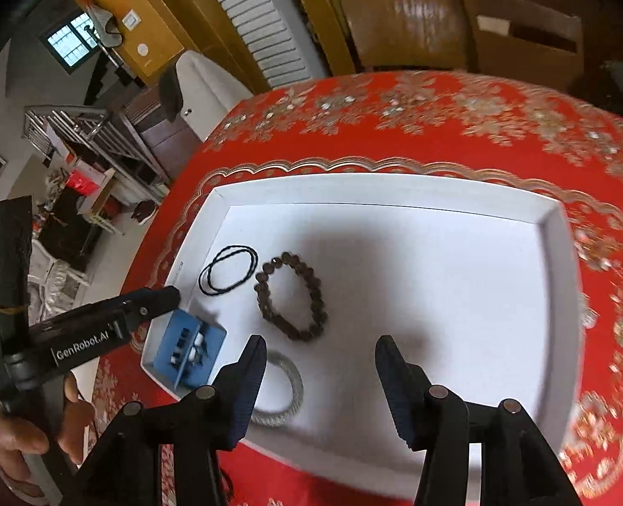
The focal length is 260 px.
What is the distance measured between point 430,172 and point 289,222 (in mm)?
145

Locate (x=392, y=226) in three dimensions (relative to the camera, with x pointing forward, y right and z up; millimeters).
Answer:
(206, 66, 23)

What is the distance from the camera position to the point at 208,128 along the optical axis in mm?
722

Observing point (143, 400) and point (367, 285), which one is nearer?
point (367, 285)

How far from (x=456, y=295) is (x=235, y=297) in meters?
0.183

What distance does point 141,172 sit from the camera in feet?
6.000

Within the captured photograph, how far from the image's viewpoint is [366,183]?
20.8 cm

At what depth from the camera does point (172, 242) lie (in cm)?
31.7

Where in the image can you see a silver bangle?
(287, 394)

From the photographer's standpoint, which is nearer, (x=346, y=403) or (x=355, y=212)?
(x=346, y=403)

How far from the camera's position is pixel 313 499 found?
12.2 cm

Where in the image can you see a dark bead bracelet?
(293, 301)

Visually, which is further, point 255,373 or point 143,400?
point 143,400

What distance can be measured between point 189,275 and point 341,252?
0.159 m

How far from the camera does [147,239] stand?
13.93 inches

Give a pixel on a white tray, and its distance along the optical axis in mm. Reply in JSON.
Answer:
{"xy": [381, 187], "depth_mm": 205}

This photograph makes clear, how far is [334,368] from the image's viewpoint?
166 millimetres

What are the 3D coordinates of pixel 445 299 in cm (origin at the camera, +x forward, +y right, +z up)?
(16.3, 9.3, -3.1)

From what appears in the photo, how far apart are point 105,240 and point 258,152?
9.994 ft

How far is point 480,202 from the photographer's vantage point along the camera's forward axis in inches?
6.80

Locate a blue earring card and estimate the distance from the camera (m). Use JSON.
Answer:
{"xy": [189, 352], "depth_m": 0.186}
